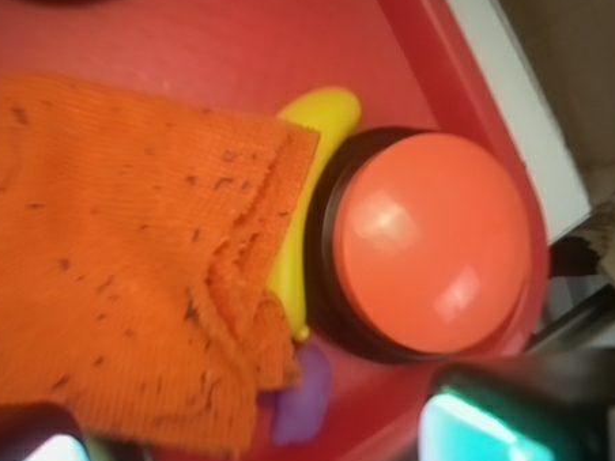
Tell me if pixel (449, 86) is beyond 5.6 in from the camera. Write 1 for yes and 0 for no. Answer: 1
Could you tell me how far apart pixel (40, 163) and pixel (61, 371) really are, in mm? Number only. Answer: 61
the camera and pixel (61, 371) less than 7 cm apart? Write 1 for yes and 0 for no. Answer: 0
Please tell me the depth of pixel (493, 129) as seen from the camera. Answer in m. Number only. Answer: 0.179
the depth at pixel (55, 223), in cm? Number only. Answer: 12.4
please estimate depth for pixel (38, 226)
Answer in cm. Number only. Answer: 12.1
